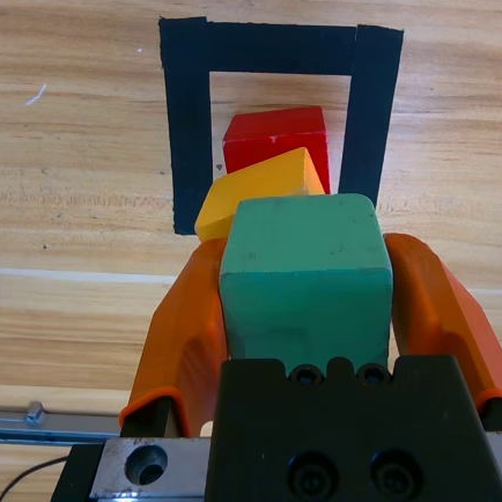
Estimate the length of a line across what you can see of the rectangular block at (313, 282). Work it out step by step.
Real size ≈ 4.1 cm
Edges: (220, 287), (391, 279)
Size in the image = √((391 - 220)² + (287 - 279)²) = 171 px
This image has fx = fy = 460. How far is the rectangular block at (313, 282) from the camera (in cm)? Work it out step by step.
Depth = focal length · real size / size in the image = 460 · 4.1 / 171 = 11.0 cm
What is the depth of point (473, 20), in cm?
18.7
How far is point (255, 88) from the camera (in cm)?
20.2
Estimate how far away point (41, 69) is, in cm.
19.9
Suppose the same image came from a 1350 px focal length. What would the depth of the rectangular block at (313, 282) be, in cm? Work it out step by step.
Depth = focal length · real size / size in the image = 1350 · 4.1 / 171 = 32.4 cm
